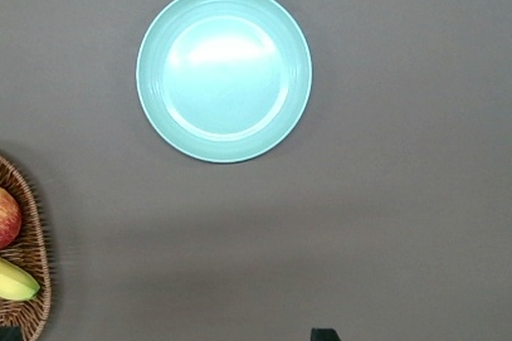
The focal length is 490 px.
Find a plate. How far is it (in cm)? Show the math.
Position in the image: (224, 66)
Endpoints: (136, 73), (311, 73)
Span in the image = 311 - 136 = 175 px
Real span ~ 19.7 cm
Distance = focal length * real span / span in the image = 490 * 19.7 / 175 = 55.2 cm
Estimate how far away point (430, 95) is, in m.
0.565
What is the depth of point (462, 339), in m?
0.588
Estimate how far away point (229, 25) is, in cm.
56.3
